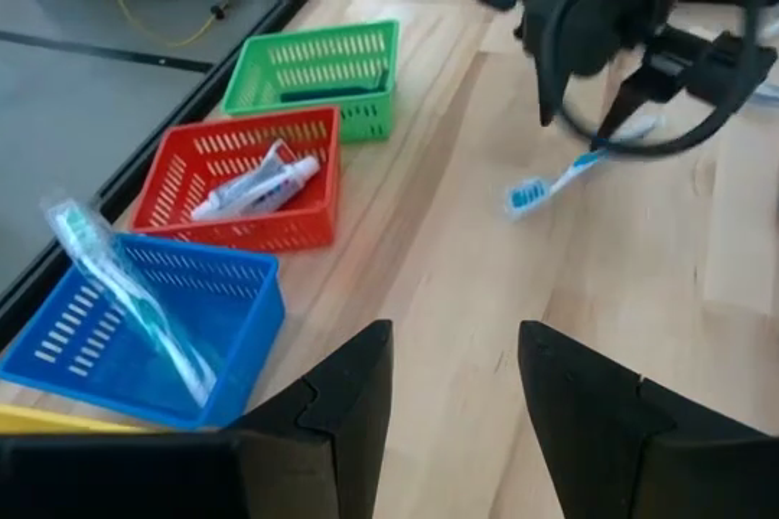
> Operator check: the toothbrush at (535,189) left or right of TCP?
right
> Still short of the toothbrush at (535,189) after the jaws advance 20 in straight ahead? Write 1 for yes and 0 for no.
0
